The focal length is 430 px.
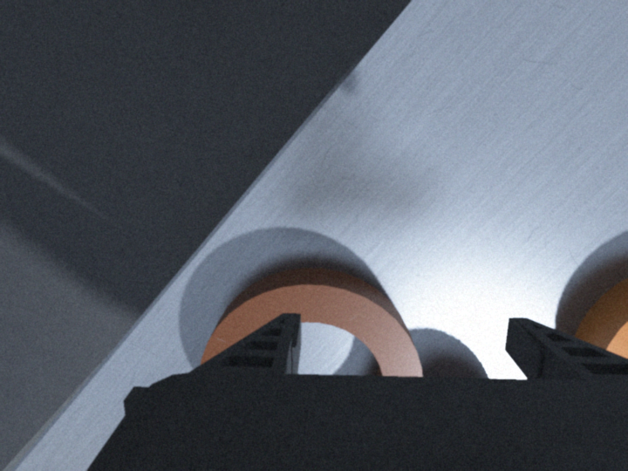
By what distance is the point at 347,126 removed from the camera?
8.28 inches

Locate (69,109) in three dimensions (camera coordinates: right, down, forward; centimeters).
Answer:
(-52.2, -26.9, 91.9)

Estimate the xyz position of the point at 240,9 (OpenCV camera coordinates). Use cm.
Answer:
(-14.7, -45.2, 86.0)

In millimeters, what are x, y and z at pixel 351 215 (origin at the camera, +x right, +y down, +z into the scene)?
(20, -11, 222)

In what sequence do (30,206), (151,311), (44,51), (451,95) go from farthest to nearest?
1. (30,206)
2. (44,51)
3. (151,311)
4. (451,95)

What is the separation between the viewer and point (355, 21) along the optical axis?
33.91 inches

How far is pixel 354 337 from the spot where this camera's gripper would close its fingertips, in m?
0.100

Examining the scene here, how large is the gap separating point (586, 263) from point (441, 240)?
78 mm

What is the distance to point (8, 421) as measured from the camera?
3.728 ft

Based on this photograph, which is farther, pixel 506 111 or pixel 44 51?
pixel 44 51

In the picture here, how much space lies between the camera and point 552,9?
0.195 metres

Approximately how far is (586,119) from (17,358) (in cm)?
129.6

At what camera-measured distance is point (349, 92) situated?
206 mm

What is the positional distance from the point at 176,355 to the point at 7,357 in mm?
1114

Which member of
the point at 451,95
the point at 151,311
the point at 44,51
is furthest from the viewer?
the point at 44,51

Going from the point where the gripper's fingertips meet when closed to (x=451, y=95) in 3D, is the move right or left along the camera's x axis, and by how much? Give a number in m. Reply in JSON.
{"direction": "right", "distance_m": 0.036}

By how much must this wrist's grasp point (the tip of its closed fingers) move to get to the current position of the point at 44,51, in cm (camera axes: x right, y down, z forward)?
(-58.6, -41.1, 74.5)

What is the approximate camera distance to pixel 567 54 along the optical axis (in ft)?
0.655

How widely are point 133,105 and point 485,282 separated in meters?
0.886

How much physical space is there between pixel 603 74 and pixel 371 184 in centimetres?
11.8

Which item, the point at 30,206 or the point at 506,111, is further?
the point at 30,206

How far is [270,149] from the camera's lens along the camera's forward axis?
3.059 ft

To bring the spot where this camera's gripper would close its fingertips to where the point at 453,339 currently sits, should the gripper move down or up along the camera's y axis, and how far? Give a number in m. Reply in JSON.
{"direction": "down", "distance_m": 0.026}

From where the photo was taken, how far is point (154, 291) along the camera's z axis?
102.8 cm

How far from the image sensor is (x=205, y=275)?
0.233m

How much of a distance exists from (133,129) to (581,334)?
920 millimetres
